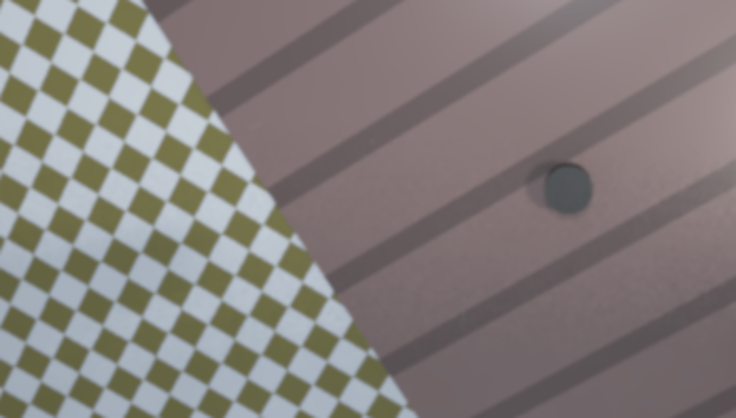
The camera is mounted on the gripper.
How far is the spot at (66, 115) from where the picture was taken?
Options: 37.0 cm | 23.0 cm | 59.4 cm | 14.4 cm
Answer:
37.0 cm
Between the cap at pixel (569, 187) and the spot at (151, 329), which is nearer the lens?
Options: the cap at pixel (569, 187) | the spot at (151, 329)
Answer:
the cap at pixel (569, 187)
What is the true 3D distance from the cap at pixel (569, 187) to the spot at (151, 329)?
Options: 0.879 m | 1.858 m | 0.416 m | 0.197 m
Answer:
0.197 m
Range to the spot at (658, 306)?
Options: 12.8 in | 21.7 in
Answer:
12.8 in
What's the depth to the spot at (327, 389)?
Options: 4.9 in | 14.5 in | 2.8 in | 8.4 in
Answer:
14.5 in
